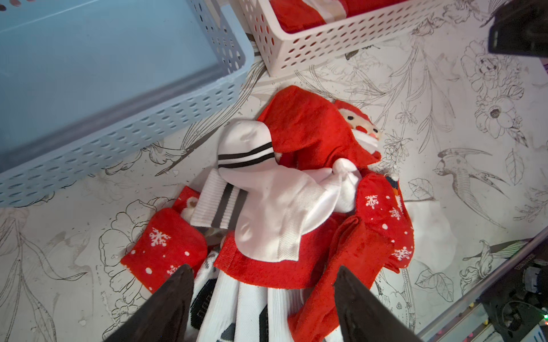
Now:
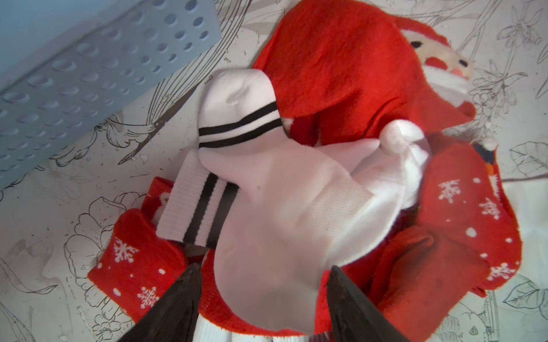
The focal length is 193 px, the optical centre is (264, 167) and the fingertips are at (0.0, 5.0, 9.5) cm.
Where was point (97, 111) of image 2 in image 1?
[152, 137]
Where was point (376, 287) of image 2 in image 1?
[331, 252]
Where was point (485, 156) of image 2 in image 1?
[393, 184]
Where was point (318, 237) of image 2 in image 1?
[300, 211]
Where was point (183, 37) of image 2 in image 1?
[219, 99]
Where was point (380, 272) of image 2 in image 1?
[333, 243]
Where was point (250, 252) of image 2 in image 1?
[262, 223]
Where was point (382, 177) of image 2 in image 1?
[330, 182]
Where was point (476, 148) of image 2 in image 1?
[387, 178]
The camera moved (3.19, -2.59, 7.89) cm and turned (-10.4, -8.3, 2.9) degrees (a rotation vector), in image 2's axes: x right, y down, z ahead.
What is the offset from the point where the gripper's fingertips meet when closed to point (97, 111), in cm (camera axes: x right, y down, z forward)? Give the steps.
In image 1: (152, 137)
Lens distortion: small
With the camera's turn undone = (152, 137) rotated by (10.4, 8.3, -2.9) degrees = (181, 108)
Disparity in x = 181 - 97 = 84 px
Pixels from centre = 181 - 264 = -83 px
Depth = (focal length · move right - pixels from centre · move ahead) / disparity = (193 · 3.19 - (-83) · 7.89) / 84 = (615.67 - (-654.87)) / 84 = 1270.54 / 84 = 15.1 cm
Right of the camera ≈ -13.1 cm
Down from the camera ≈ -4.1 cm
From the fingertips = (right, down, depth) - fingertips = (-13.1, -4.1, 15.1) - (0.0, 5.0, 9.5) = (-13.1, -9.1, 5.6) cm
Between the fingers? no
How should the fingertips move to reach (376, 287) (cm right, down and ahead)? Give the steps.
In image 1: (331, 252)
Lens distortion: small
With the camera's turn undone = (331, 252) rotated by (10.4, 8.3, -2.9) degrees = (362, 213)
Disparity in y = 213 - 287 = -74 px
Pixels from centre = 213 - 167 = 46 px
Depth = (focal length · move down - pixels from centre · move ahead) / disparity = (193 · (-2.59) - 46 · 7.89) / (-74) = (-499.87 - 362.94) / (-74) = -862.81 / (-74) = 11.7 cm
Right of the camera ≈ 6.8 cm
Down from the camera ≈ 6.9 cm
From the fingertips = (right, down, depth) - fingertips = (6.8, 6.9, 11.7) - (0.0, 5.0, 9.5) = (6.8, 1.9, 2.2) cm
Between the fingers? no
